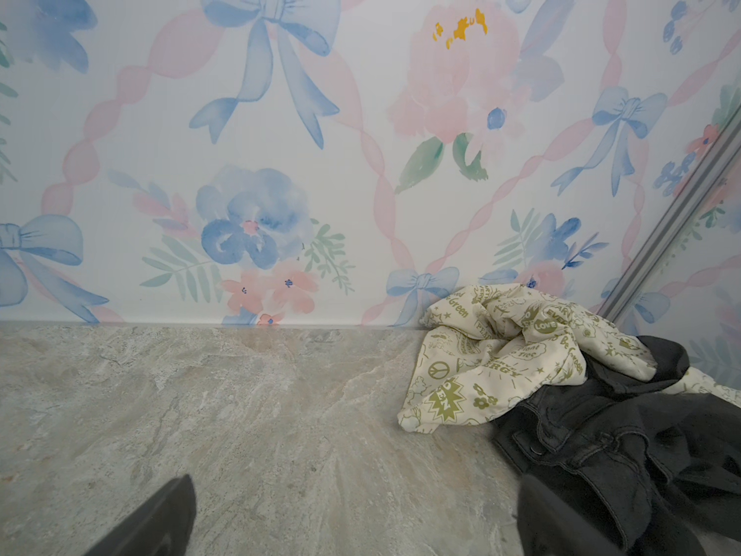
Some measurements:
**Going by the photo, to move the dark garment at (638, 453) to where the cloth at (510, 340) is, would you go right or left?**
left

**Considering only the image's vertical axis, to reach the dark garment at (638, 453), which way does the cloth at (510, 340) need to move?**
down

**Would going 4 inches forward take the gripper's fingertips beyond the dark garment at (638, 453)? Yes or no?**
no

